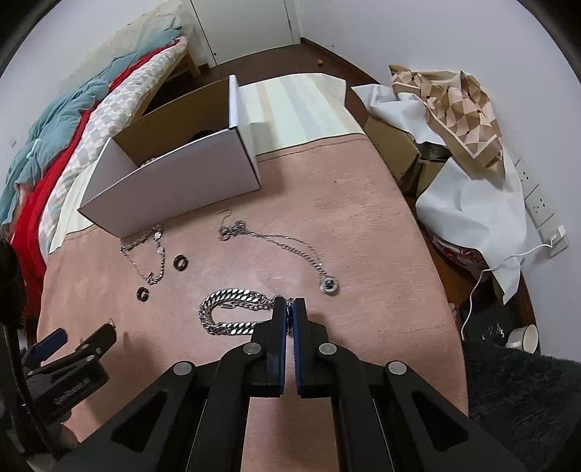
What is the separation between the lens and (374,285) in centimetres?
14.8

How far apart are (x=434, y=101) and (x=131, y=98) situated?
1.043 meters

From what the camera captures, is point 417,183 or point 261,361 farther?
point 417,183

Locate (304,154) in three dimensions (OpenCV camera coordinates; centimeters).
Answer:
(1.5, -9.1, 20.8)

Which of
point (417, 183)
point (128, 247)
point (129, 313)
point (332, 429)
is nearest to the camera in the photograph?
point (332, 429)

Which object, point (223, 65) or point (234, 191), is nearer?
point (234, 191)

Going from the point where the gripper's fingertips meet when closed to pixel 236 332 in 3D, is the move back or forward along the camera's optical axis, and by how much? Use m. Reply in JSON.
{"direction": "forward", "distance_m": 0.020}

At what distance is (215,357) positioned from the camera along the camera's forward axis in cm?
14.3

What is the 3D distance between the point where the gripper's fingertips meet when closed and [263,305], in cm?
3.2

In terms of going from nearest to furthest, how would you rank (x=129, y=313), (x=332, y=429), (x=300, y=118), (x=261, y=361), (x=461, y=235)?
(x=261, y=361)
(x=332, y=429)
(x=129, y=313)
(x=300, y=118)
(x=461, y=235)

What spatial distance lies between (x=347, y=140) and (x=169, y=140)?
218 millimetres

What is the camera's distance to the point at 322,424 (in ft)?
0.371

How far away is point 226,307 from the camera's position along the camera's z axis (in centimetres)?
15.8

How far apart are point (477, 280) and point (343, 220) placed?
63.9cm

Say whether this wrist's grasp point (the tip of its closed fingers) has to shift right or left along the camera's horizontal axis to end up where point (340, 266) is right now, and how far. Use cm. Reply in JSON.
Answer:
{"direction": "right", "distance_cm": 3.6}

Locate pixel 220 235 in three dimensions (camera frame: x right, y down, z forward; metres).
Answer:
(-0.059, -0.010, 0.185)

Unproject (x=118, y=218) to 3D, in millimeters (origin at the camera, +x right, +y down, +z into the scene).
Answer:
(-173, -28, 178)

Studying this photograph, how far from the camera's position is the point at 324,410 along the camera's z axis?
0.386 ft

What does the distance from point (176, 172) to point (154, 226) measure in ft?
0.267

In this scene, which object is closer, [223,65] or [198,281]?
[198,281]

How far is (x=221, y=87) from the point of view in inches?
7.65

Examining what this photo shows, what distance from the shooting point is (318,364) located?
2.78 inches

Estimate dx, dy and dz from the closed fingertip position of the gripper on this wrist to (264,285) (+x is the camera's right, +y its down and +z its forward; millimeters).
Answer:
(-19, -8, 31)

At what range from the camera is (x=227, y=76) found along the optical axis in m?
1.368

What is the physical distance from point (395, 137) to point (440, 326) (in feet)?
2.028

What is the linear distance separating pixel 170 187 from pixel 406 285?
0.664ft

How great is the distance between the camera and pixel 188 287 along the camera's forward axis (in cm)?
17.0
